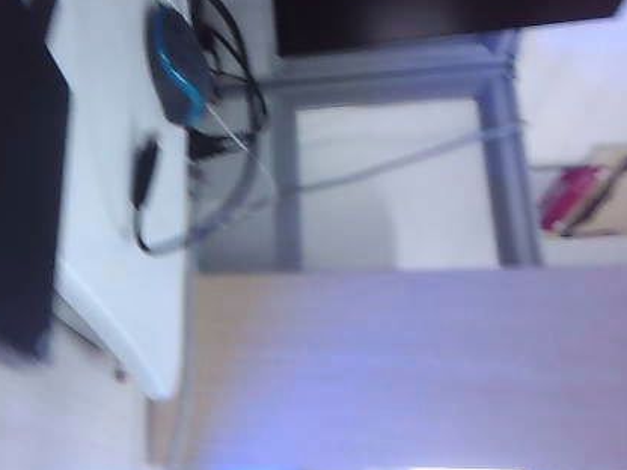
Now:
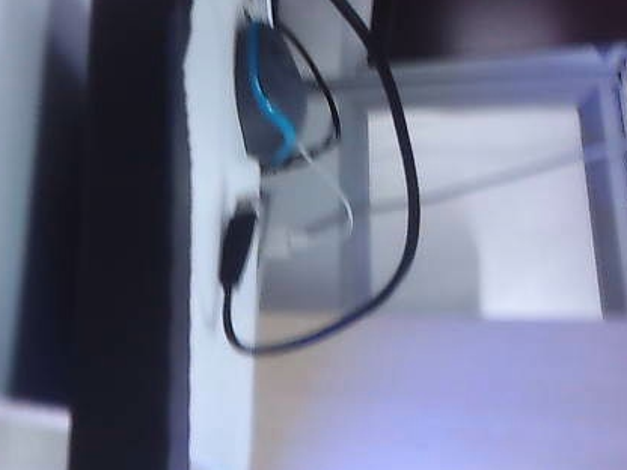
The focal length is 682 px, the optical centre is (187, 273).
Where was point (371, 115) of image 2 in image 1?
[299, 110]
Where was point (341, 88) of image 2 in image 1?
[270, 85]
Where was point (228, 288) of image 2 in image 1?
[137, 205]
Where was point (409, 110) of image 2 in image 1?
[329, 103]
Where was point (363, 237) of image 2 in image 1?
[294, 215]
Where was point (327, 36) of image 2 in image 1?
[256, 39]
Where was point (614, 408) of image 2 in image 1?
[498, 338]
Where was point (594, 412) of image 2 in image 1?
[482, 342]
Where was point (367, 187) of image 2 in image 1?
[296, 172]
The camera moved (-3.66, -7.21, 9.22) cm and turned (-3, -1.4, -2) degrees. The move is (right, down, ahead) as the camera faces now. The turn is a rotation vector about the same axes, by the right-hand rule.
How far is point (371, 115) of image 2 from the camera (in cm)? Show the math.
Match in image 1: (299, 110)
Lens distortion: small
With the camera's turn undone = (299, 110) rotated by (3, 1.4, 2) degrees = (324, 75)
Shift in x = 324 − 371 = -47 px
Pixels from centre = 324 − 187 = 137 px
Depth = (focal length × move right − pixels from centre × move ahead) ÷ shift = (682 × (-3.66) − 137 × 9.22) ÷ (-47) = (-2496.12 − 1263.14) ÷ (-47) = -3759.26 ÷ (-47) = 80.0 cm
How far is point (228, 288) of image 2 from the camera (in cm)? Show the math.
Match in image 1: (137, 205)
Lens distortion: small
With the camera's turn undone = (137, 205) rotated by (3, 1.4, 2) degrees = (156, 167)
Shift in y = 167 − 288 = -121 px
Pixels from centre = 167 − 273 = -106 px
Depth = (focal length × move down − pixels from centre × move ahead) ÷ shift = (682 × (-7.21) − (-106) × 9.22) ÷ (-121) = (-4917.22 − (-977.32)) ÷ (-121) = -3939.9 ÷ (-121) = 32.6 cm
